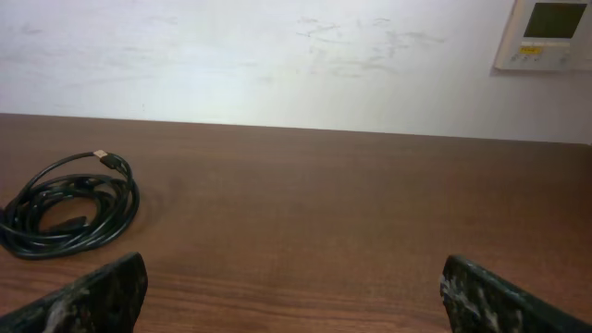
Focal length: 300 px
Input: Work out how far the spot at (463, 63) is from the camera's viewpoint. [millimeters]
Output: 555 mm
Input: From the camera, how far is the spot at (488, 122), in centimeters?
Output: 60.5 cm
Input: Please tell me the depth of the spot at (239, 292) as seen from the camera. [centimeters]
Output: 28.7 cm
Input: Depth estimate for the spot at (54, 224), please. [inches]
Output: 14.2 in
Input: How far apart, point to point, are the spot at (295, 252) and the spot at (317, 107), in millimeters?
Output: 356 mm
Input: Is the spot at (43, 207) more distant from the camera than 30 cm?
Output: Yes
